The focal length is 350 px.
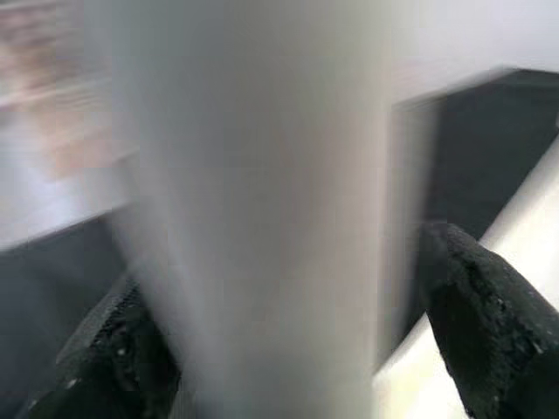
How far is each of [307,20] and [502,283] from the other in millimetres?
58

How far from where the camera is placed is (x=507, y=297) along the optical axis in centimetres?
6.3

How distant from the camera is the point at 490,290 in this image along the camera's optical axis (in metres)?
0.065

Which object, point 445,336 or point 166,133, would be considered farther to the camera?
point 445,336

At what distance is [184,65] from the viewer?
4.3 centimetres

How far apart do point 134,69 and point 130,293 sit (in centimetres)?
4.3

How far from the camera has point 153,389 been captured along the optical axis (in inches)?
2.65

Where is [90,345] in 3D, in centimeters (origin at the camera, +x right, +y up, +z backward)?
(-3.2, -2.4, -5.9)

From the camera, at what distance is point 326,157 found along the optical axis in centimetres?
5.2

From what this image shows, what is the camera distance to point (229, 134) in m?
0.050

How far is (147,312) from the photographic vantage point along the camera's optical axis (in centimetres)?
6.7

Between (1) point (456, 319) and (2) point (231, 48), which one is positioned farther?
(1) point (456, 319)

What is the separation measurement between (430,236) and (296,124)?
0.050 m

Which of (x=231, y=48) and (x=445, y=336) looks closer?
(x=231, y=48)

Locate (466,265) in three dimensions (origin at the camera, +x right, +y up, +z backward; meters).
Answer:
(0.038, -0.012, -0.071)

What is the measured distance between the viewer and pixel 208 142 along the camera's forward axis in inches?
2.01

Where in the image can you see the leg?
(262, 219)
